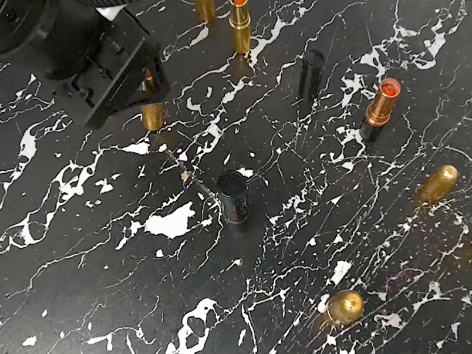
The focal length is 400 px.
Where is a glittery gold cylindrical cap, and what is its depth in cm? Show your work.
Position in the image: (437, 185)
Edge pixels: (424, 201), (454, 167)
Size in the image = sqrt((454 - 424)^2 + (201 - 167)^2) = 45 px
Physical size ≈ 3.9 cm
Distance from the camera = focal length * physical size / size in the image = 400 * 3.9 / 45 = 34.7 cm
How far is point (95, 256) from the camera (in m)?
0.322
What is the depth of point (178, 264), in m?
0.321
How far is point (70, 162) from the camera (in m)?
0.352
